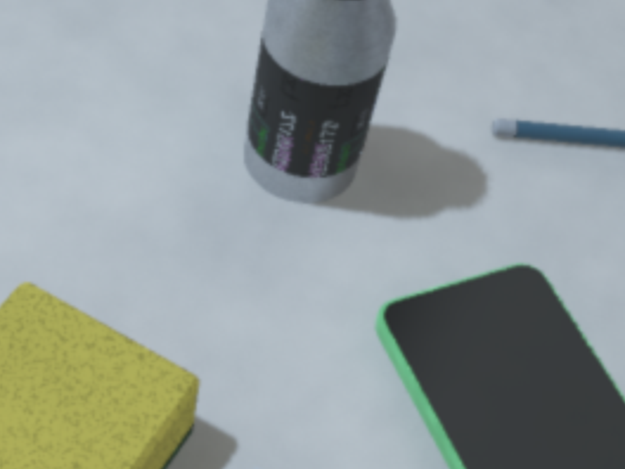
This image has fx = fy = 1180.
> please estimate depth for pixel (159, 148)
Approximately 46.7 cm.
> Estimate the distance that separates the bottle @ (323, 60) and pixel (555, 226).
Approximately 13.0 cm.
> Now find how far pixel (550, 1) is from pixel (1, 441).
Approximately 34.1 cm.
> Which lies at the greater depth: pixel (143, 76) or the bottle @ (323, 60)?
Pixel (143, 76).
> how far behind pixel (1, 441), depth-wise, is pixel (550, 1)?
Approximately 21.7 cm.
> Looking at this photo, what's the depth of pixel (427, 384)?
Approximately 40.9 cm.
